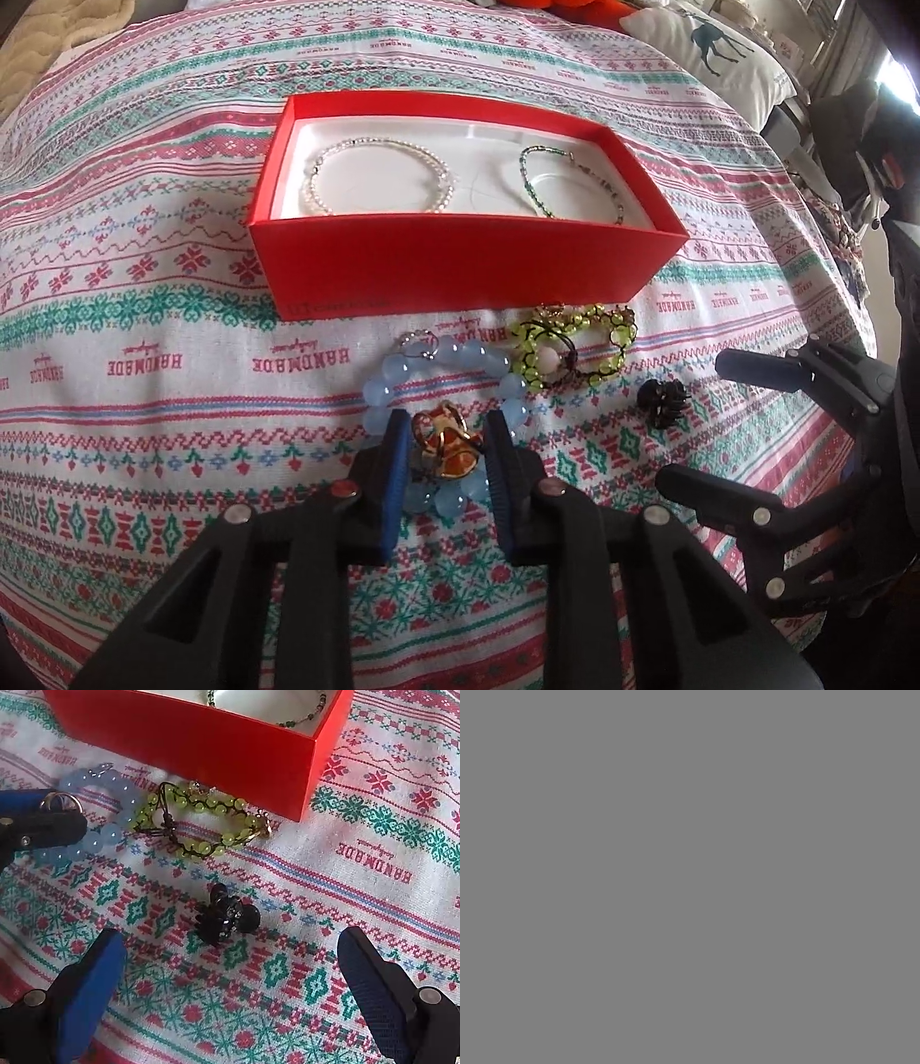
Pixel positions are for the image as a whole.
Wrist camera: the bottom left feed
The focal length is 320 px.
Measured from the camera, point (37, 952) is 135mm away.
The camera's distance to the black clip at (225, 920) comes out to 128mm.
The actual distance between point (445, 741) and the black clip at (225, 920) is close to 180mm.
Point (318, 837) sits 154mm from the camera.
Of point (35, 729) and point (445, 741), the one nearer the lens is point (445, 741).
